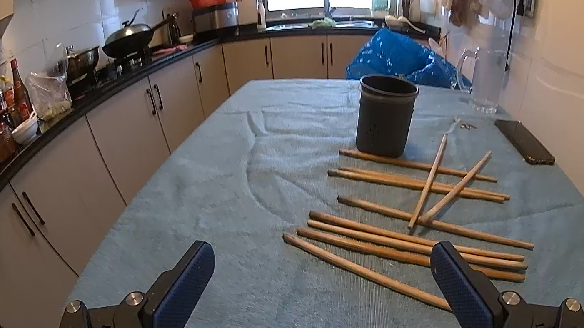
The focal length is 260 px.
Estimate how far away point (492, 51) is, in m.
0.46
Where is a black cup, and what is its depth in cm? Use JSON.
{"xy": [388, 97], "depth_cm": 30.1}
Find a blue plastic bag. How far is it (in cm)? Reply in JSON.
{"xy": [390, 53], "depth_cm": 85.5}
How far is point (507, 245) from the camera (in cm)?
21.9
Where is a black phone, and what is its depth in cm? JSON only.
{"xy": [524, 142], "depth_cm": 38.8}
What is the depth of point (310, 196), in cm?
29.4
